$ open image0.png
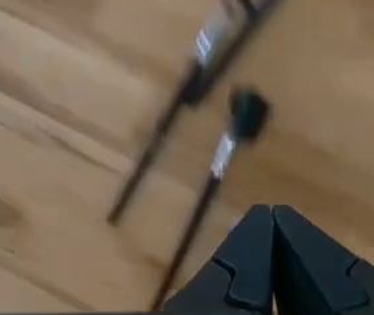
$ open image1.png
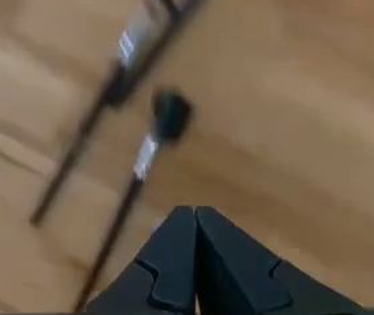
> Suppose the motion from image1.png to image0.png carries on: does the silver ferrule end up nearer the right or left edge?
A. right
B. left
A
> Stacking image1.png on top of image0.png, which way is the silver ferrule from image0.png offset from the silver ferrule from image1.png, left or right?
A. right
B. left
A
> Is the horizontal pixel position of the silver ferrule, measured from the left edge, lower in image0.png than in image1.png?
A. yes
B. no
B
